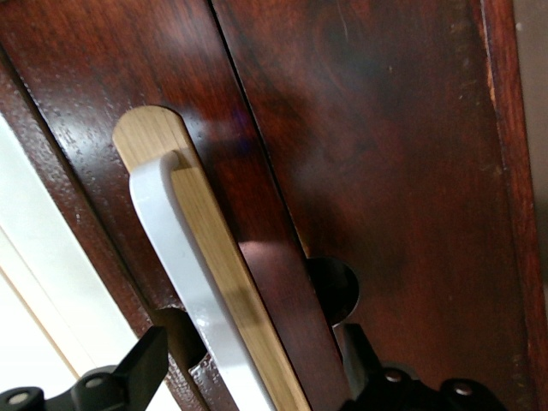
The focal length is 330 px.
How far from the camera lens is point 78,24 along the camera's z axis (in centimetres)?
12.3

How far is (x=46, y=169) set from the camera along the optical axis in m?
0.14

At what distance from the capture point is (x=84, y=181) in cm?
14.4

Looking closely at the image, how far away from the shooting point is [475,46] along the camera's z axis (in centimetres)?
13.2

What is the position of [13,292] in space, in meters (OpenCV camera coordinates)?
(-0.127, 0.040, 0.159)

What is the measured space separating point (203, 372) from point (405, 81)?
17.5cm

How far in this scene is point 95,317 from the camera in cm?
16.6

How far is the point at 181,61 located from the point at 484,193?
0.472 feet

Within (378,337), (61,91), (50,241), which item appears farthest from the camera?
(378,337)

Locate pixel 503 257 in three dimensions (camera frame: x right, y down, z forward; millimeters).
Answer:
(113, 23, 164)

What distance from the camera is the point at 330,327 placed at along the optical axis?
0.562ft

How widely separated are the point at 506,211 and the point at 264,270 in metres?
0.12

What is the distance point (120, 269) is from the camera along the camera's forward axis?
0.516 feet

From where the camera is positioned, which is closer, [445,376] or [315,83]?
[315,83]

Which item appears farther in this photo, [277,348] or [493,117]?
[277,348]

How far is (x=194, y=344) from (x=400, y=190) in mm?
130

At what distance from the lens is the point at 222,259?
149mm
